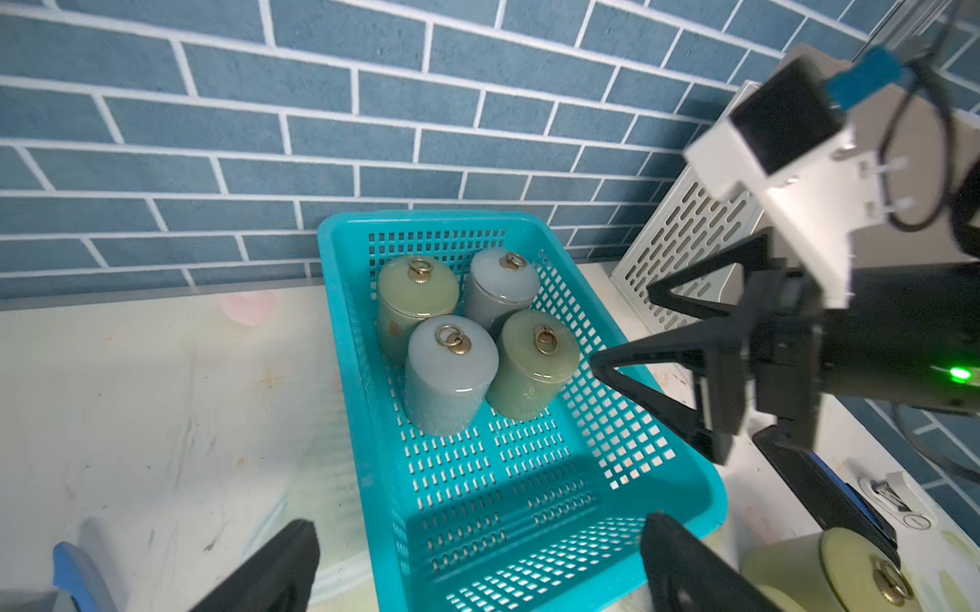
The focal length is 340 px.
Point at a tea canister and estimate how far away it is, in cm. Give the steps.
Location: (450, 366)
Opposite edges: (443, 435), (457, 316)
Span in the image = sqrt((457 - 443)^2 + (435 - 316)^2) = 120 px
Real span ≈ 11.0 cm
Distance = focal length * real span / span in the image = 340 * 11.0 / 120 = 31.2 cm
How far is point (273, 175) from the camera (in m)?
0.345
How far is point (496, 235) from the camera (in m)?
0.430
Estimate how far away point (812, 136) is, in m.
0.113
